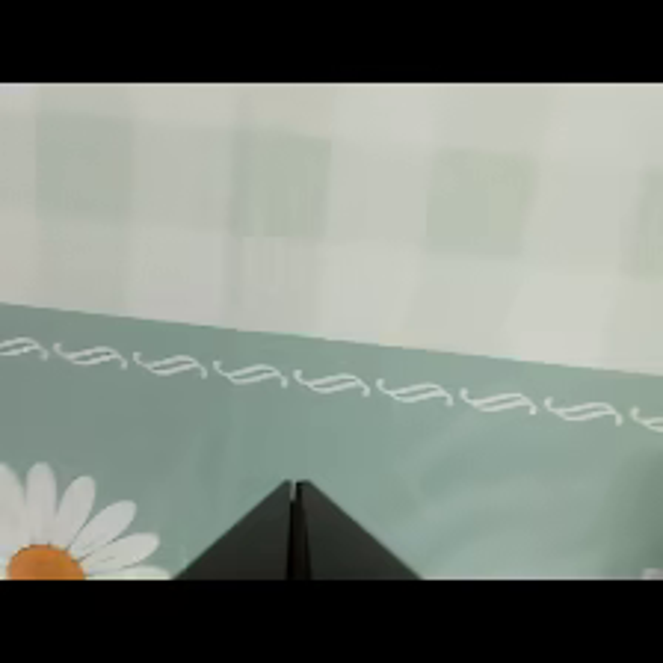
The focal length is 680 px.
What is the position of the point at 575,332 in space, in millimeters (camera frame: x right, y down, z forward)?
(122, -15, 288)

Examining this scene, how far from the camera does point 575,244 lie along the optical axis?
0.276 metres

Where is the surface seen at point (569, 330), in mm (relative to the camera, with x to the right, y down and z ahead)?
(120, -16, 288)

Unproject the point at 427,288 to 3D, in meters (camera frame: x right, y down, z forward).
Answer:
(0.059, -0.034, 0.287)

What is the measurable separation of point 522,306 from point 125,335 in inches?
6.77

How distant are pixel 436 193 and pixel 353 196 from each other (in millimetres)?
33

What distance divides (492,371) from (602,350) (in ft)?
0.151

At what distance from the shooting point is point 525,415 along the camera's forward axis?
0.298 m

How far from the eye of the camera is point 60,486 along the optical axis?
32.7 cm

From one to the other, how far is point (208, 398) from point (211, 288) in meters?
0.050

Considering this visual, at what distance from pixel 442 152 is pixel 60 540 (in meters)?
0.253

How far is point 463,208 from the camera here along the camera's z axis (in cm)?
27.5

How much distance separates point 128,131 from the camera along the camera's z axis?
27.3 centimetres

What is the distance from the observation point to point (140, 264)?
29.1 centimetres

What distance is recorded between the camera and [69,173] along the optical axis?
28.0 centimetres

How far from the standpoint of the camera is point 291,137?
0.270 m

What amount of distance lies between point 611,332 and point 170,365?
19.1cm

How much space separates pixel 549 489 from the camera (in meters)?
0.307
